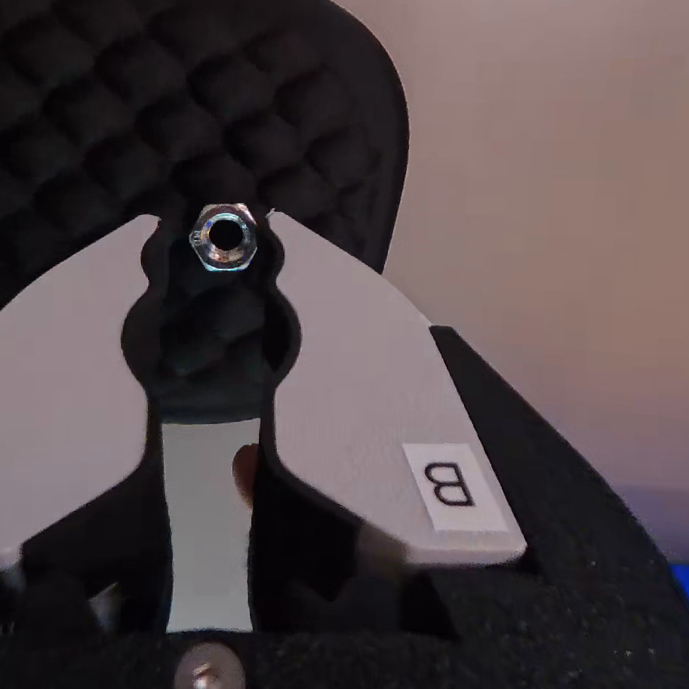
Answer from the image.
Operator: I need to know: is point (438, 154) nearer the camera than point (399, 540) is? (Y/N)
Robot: N
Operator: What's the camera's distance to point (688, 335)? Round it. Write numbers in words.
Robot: Twenty-four centimetres
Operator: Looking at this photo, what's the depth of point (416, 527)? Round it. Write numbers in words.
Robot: Seven centimetres
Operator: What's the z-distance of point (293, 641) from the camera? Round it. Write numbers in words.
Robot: Six centimetres
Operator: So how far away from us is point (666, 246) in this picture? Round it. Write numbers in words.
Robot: Twenty-two centimetres
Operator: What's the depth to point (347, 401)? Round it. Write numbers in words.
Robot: Nine centimetres
